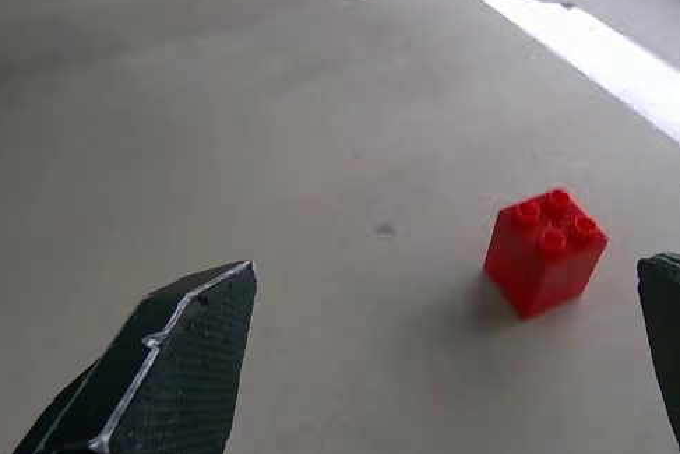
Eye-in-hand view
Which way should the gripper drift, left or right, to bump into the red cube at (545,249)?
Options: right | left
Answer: right
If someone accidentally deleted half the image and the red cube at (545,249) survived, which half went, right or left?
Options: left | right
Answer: left
